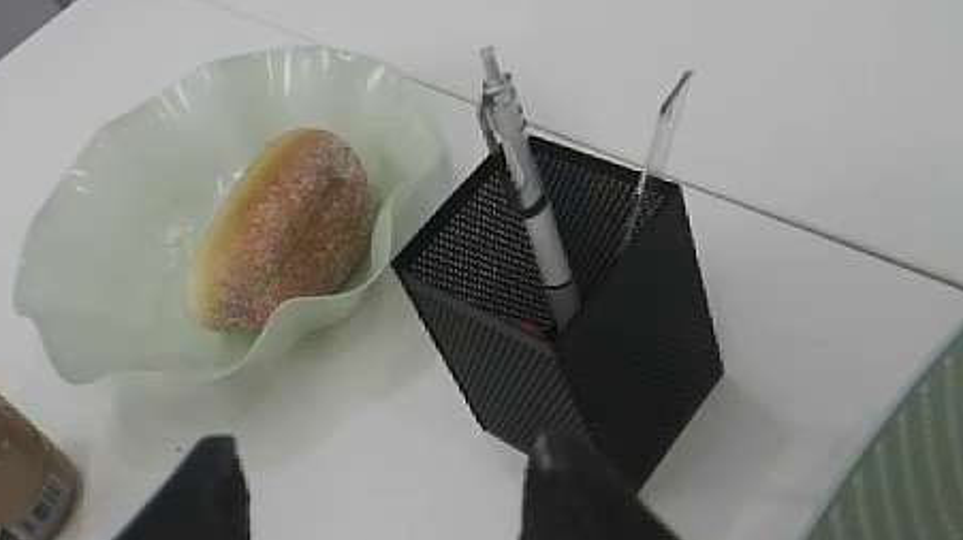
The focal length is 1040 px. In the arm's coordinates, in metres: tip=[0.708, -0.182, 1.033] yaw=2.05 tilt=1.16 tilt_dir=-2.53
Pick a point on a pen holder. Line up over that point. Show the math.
Pen holder: at (628, 370)
Where the gripper would land: below the image
Offset right in the image ≈ 0.031 m
Offset up in the image ≈ 0.135 m
Image right, in the arm's axes = (cos(yaw), sin(yaw)) = (cos(2.05), sin(2.05)) = (-0.461, 0.887)
Image up, in the arm's axes = (-sin(yaw), cos(yaw)) = (-0.887, -0.461)
Move = offset right × image right + offset up × image up = 0.031 × (-0.461, 0.887) + 0.135 × (-0.887, -0.461) = (-0.134, -0.035) m
Goal = tip + move = (0.708, -0.182) + (-0.134, -0.035) = (0.574, -0.217) m
Length of the move = √((-0.134)² + (-0.035)²) = 0.138 m
Lined up to begin with (within 0.02 m)? 0.138 ≥ 0.02, so no
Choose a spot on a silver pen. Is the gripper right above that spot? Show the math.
Silver pen: at (500, 112)
Where the gripper would land: below the image
Offset right in the image ≈ 0.006 m
Offset up in the image ≈ 0.211 m
Image right, in the arm's axes = (cos(yaw), sin(yaw)) = (cos(2.05), sin(2.05)) = (-0.461, 0.887)
Image up, in the arm's axes = (-sin(yaw), cos(yaw)) = (-0.887, -0.461)
Move = offset right × image right + offset up × image up = 0.006 × (-0.461, 0.887) + 0.211 × (-0.887, -0.461) = (-0.190, -0.092) m
Goal = tip + move = (0.708, -0.182) + (-0.190, -0.092) = (0.518, -0.274) m
Length of the move = √((-0.190)² + (-0.092)²) = 0.211 m
Lined up (within 0.02 m)? 0.211 ≥ 0.02, so no
